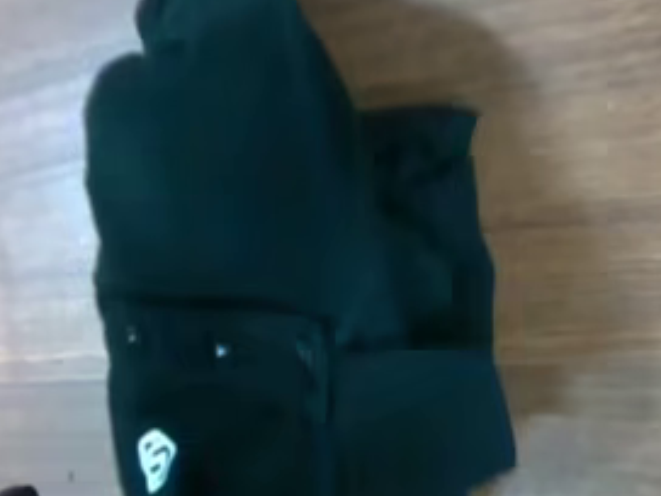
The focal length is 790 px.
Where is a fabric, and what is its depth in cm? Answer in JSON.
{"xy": [297, 271], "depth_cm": 27.0}
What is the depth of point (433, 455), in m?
0.255
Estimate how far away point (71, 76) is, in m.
0.399
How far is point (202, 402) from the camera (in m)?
0.285
